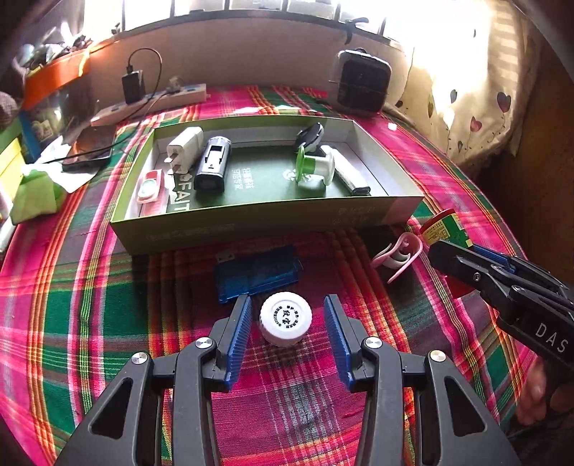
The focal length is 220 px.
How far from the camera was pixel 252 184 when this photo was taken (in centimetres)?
19.1

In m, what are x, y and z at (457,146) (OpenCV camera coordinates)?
(0.470, -0.269, 0.428)

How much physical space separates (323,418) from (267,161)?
0.731 feet

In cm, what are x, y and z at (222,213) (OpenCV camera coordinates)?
(-3.8, -1.8, 12.6)

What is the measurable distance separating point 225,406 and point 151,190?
0.506 feet

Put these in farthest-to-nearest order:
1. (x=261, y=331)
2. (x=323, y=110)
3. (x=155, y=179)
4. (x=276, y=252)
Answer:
1. (x=323, y=110)
2. (x=155, y=179)
3. (x=276, y=252)
4. (x=261, y=331)

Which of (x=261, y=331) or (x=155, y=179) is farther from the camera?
(x=155, y=179)

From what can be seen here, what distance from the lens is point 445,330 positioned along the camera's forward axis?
0.127 m

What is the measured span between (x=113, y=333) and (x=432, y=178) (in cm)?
39.4

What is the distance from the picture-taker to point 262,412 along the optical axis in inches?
3.57

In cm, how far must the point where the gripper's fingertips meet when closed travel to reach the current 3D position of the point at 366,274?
6.2

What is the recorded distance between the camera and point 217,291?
0.427 feet

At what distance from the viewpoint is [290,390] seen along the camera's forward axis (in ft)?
0.327

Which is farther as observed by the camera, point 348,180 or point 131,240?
point 348,180

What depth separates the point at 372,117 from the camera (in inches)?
14.72

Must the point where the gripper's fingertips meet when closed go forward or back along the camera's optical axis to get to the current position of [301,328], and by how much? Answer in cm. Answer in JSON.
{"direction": "back", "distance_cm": 2.6}

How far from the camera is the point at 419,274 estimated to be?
15.7 centimetres

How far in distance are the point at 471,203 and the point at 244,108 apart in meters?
0.399

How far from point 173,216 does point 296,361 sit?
4.25 inches

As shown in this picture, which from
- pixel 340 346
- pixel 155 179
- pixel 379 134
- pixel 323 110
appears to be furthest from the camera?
pixel 323 110

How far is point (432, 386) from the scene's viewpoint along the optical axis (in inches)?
1.94

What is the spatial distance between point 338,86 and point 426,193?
0.851 ft

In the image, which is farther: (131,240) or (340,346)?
(131,240)

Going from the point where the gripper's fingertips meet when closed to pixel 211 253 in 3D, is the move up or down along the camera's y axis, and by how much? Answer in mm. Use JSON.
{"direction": "up", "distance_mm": 28}

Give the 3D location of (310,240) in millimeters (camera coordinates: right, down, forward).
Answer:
(18, -3, 162)

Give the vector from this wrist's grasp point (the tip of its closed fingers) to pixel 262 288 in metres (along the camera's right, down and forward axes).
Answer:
(-0.013, -0.009, -0.007)

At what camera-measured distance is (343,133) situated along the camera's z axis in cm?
25.5
